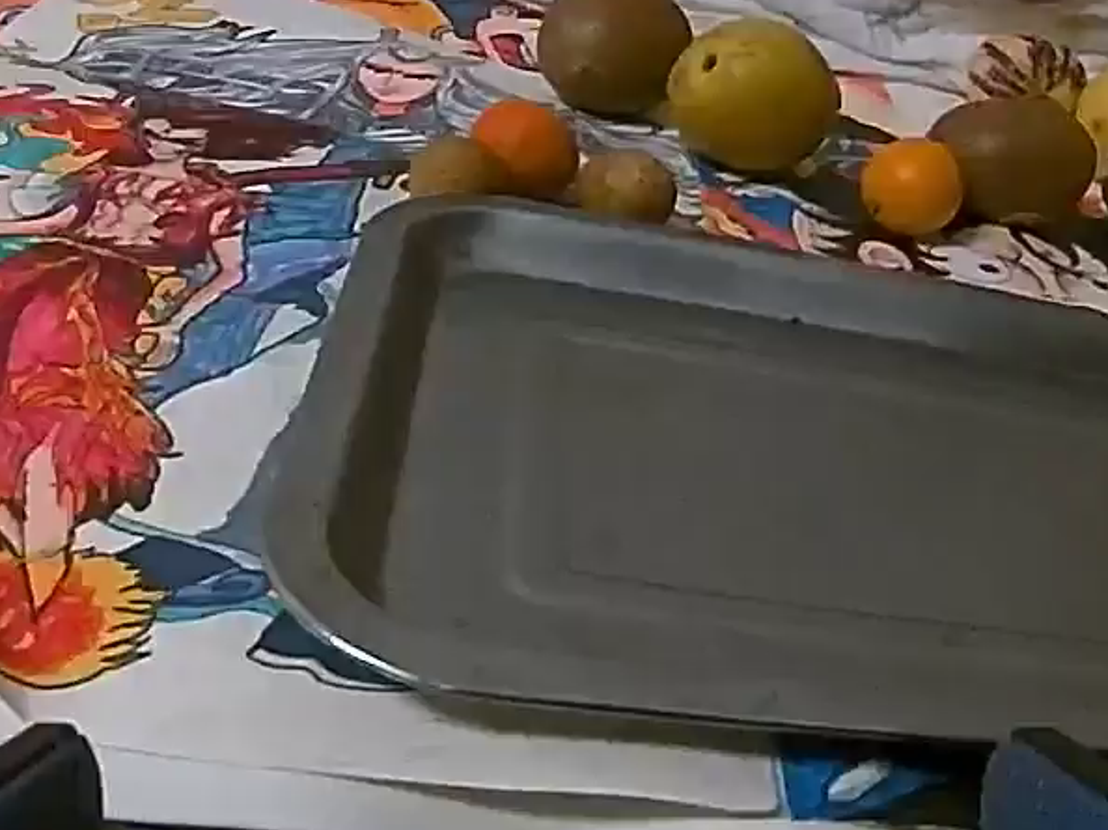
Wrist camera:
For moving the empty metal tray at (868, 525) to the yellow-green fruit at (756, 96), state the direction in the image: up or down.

Up.

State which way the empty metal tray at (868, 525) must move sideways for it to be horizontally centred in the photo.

Left.

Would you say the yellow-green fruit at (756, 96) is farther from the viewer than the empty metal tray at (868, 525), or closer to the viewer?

Farther.

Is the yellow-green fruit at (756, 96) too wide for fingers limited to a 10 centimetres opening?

No.

